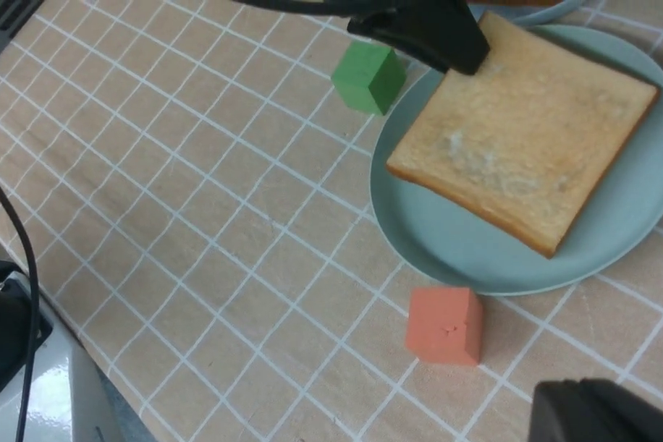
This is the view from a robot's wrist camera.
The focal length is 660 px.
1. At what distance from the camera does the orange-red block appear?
14.3 in
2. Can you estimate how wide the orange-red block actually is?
1.7 in
